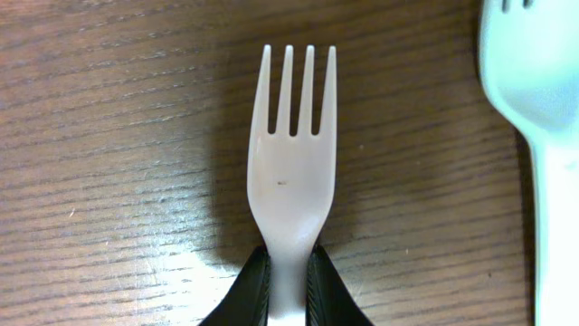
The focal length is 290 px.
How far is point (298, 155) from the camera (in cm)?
8.7
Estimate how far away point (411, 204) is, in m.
0.091
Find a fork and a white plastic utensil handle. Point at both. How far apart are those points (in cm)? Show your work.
Fork: at (290, 159), depth ~ 8.7 cm
White plastic utensil handle: at (555, 159), depth ~ 8.2 cm
Offset in the image plane ~ 7.4 cm
Depth offset = 8.7 - 8.2 = 0.5 cm
Straight-line distance = sqrt(offset in the image plane**2 + depth offset**2) = sqrt(7.4**2 + 0.5**2) = 7.4 cm
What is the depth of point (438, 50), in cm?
8.0
